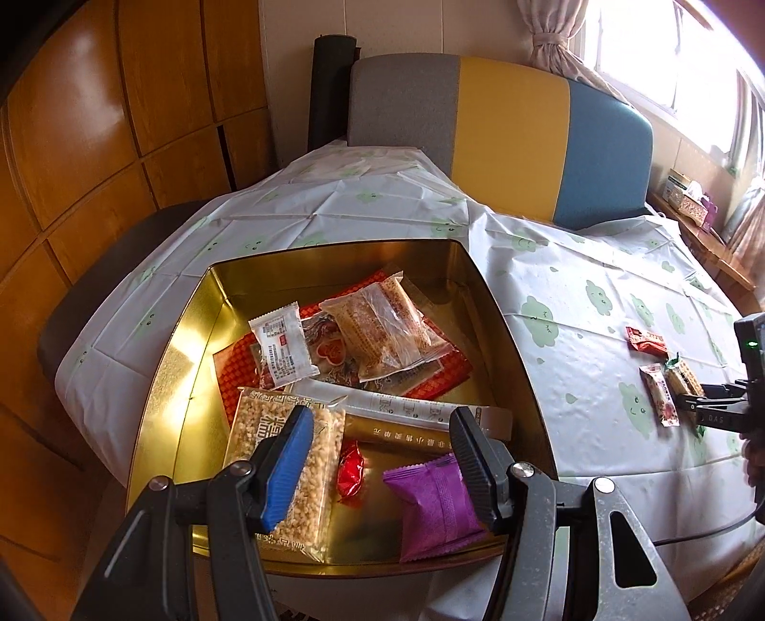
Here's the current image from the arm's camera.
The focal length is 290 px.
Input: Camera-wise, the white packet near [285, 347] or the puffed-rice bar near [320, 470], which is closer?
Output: the puffed-rice bar
